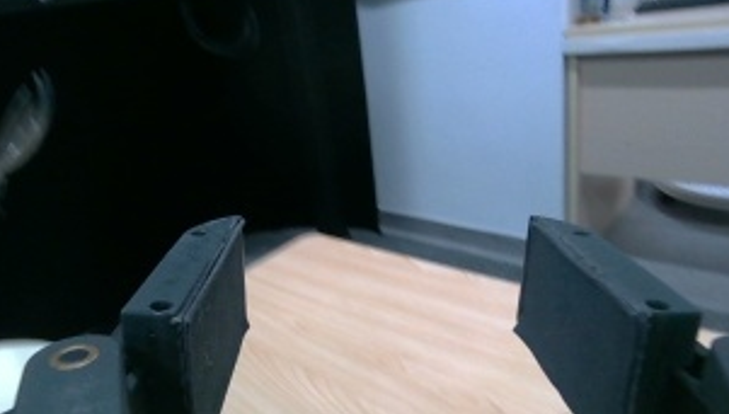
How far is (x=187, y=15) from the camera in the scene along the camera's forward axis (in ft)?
4.798

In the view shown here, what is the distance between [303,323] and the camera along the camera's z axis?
591 millimetres

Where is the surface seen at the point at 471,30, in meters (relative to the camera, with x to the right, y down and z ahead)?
(0.313, -0.522, 1.584)

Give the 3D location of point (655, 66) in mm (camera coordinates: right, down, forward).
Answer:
(720, -349, 1345)

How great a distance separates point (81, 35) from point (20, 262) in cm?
57.0

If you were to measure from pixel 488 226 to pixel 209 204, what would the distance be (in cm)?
93.2

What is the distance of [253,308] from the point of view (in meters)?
0.636

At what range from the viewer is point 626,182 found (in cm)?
191.3

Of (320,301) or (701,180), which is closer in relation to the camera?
(320,301)

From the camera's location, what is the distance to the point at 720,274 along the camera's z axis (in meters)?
1.498

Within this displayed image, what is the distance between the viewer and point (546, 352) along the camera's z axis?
95mm

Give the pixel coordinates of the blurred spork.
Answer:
[20, 117]

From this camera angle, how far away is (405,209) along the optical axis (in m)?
2.029

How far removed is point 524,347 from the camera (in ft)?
1.647

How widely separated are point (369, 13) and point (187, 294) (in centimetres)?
182.8

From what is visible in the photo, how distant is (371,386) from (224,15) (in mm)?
1385

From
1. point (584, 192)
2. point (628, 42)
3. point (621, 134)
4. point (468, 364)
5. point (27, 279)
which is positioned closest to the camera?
point (468, 364)

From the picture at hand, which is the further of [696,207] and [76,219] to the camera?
[696,207]
